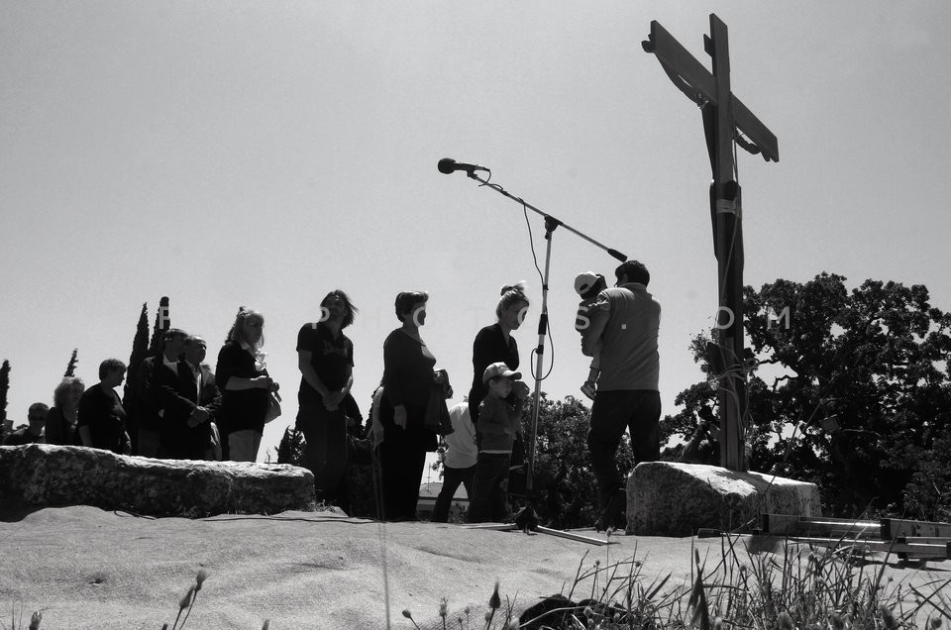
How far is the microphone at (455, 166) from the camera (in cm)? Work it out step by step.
Edge pixels: (437, 168), (488, 168)
Real size parallel to the image plane ≈ 39.1 cm
Apparent size = 488 - 437 = 51 px
Focal length ≈ 790 px
Distance = focal length · real size / apparent size = 790 · 39.1 / 51 = 605.7 cm
